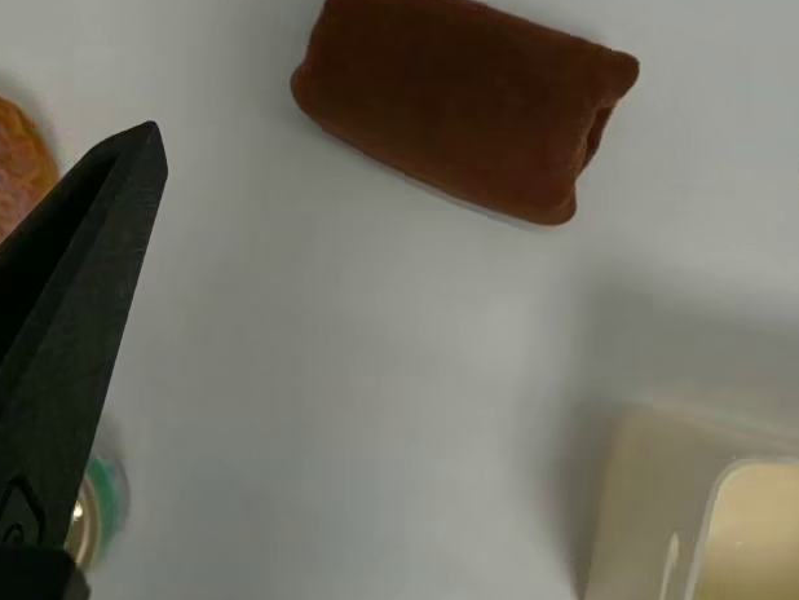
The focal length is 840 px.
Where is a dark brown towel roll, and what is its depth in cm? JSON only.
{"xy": [453, 87], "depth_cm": 30.9}
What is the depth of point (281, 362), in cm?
35.0
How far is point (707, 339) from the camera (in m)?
0.35
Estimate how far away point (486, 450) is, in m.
0.34
